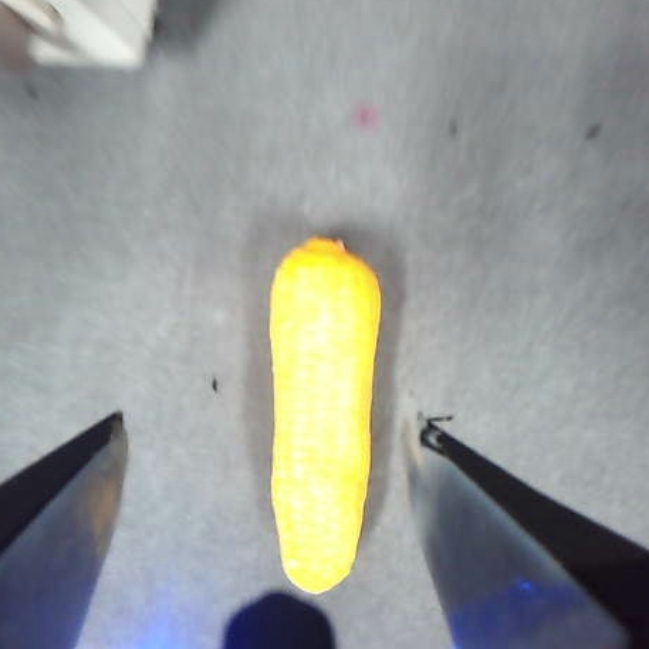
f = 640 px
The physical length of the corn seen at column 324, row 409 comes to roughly 14 cm.
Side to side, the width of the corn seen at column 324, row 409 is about 4 cm.
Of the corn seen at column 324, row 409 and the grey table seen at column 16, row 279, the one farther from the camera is the grey table.
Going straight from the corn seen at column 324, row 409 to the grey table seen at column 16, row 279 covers 16 cm.
